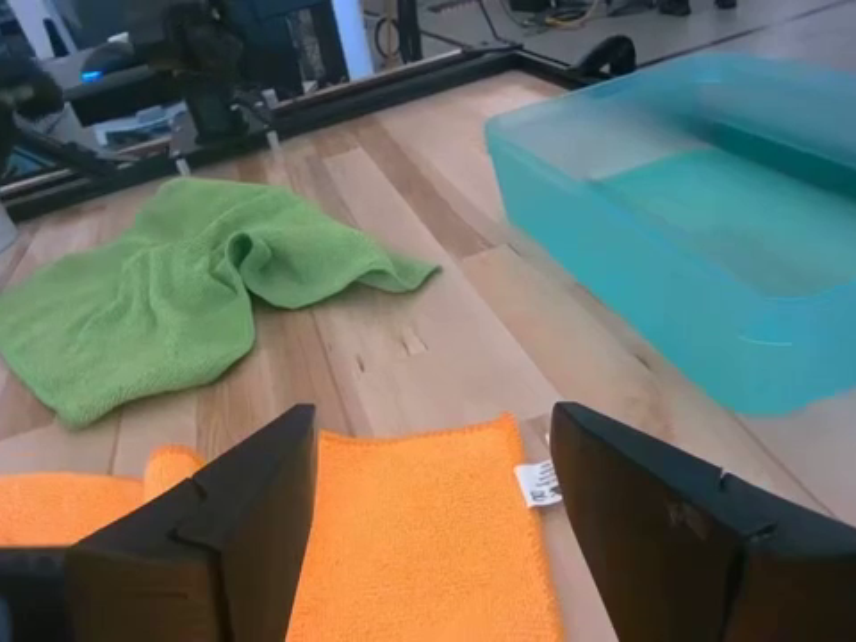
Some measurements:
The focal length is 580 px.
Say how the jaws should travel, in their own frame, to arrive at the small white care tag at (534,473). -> Right by 5.2 cm, down by 8.5 cm and forward by 10.4 cm
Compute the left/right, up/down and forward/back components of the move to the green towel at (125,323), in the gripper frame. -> Left by 19.3 cm, down by 8.9 cm and forward by 29.0 cm
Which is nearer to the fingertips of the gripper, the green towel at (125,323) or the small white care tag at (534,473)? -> The small white care tag
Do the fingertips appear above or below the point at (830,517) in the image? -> Above
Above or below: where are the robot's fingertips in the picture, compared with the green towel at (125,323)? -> Below
